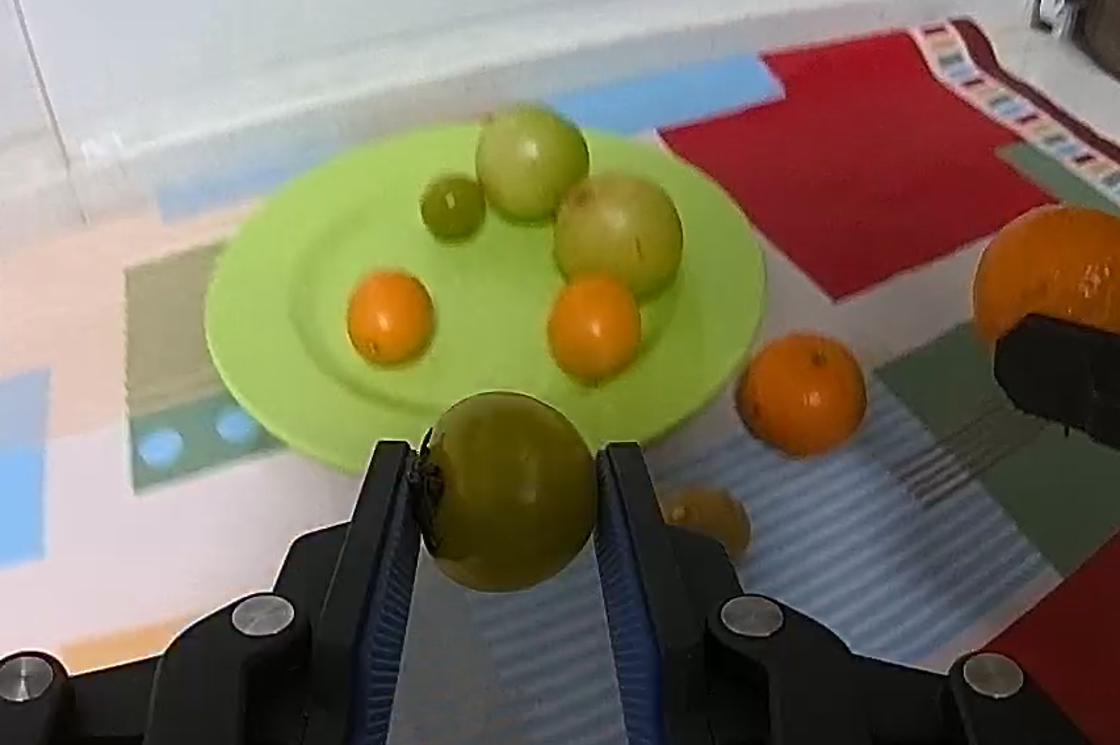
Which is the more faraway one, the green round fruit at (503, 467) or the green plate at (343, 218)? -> green plate
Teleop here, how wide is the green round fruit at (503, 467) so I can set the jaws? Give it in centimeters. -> 2.4
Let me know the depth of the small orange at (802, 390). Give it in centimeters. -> 23.6
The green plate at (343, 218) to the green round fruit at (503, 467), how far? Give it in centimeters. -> 26.6
